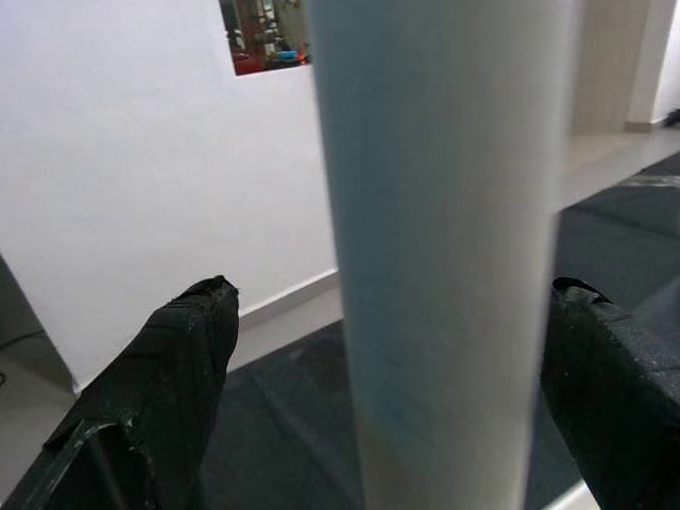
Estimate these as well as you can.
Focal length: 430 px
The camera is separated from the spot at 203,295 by 94mm.
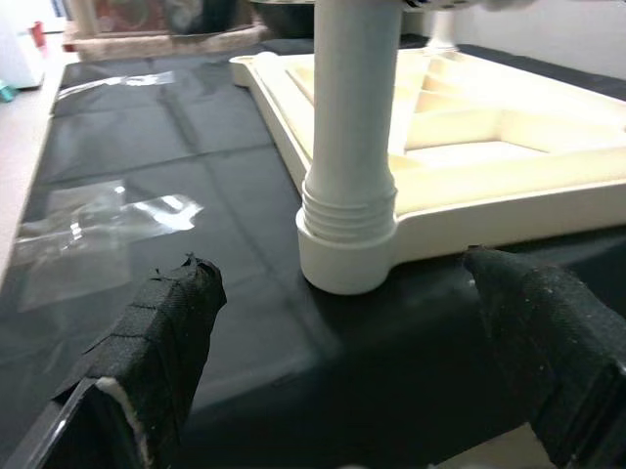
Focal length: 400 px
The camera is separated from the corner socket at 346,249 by 208mm.
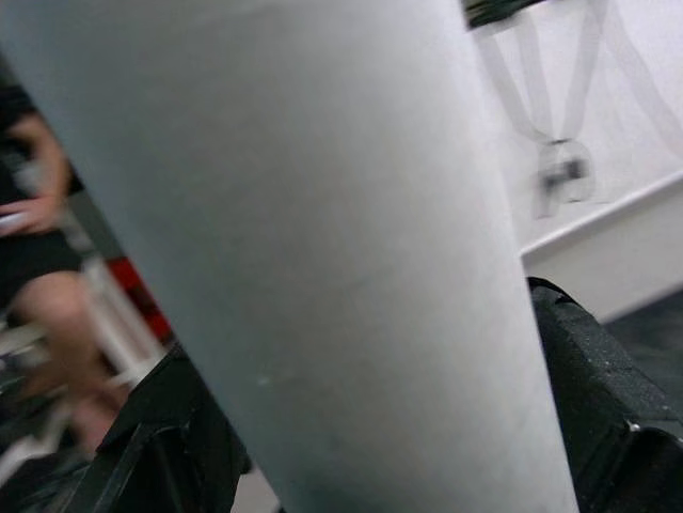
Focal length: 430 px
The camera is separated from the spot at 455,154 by 49mm.
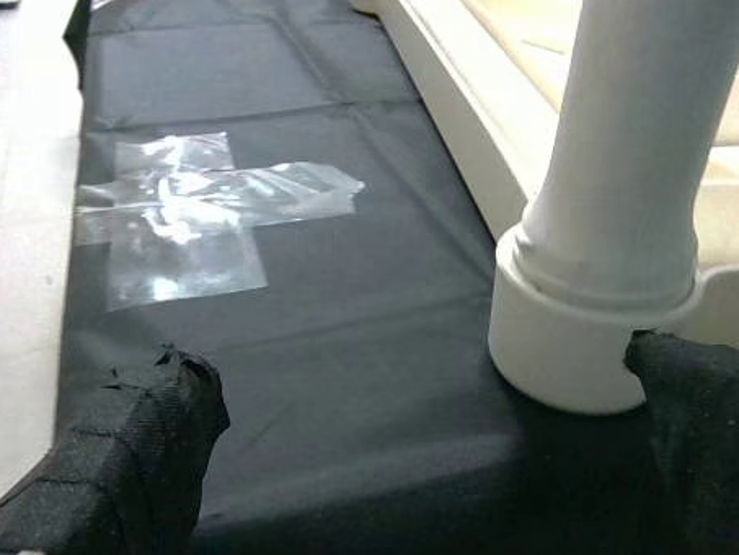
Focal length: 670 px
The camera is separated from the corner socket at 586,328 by 176mm.
